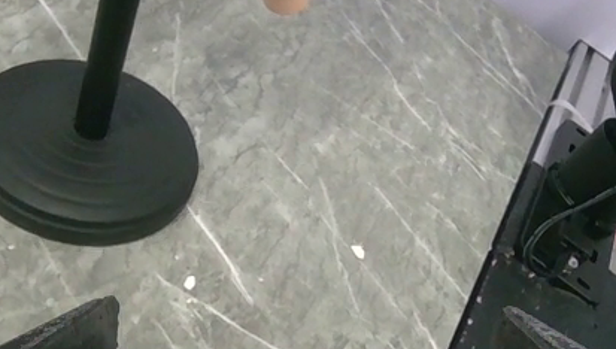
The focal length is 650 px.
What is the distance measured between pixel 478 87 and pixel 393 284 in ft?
0.837

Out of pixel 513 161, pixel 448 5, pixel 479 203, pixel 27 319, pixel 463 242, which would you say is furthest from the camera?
pixel 448 5

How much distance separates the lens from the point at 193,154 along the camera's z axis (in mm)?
359

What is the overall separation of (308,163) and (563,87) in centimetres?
33.8

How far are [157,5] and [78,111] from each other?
15.4cm

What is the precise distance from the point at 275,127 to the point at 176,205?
106 millimetres

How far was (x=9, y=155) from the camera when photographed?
0.305 metres

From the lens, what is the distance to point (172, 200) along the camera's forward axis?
1.089 feet

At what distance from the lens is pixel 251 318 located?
317mm

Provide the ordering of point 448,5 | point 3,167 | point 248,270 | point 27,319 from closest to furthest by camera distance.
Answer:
1. point 27,319
2. point 3,167
3. point 248,270
4. point 448,5

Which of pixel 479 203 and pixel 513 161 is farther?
pixel 513 161

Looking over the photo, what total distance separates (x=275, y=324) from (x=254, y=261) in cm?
3.8

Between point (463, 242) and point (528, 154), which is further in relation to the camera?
point (528, 154)

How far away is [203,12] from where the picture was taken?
46.8cm

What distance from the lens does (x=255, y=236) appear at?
0.353 meters

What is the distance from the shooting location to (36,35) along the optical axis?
387 mm

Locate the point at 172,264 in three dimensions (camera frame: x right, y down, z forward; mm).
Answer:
(-67, 45, 319)

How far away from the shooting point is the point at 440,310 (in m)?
0.371

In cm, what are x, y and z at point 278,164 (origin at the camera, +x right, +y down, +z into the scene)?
(-1.8, -0.5, 39.7)

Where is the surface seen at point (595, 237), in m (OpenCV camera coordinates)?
(0.212, 0.047, 0.464)

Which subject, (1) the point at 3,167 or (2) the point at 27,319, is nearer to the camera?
(2) the point at 27,319

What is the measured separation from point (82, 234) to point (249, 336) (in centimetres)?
9.2

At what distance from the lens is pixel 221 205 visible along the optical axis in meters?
0.357
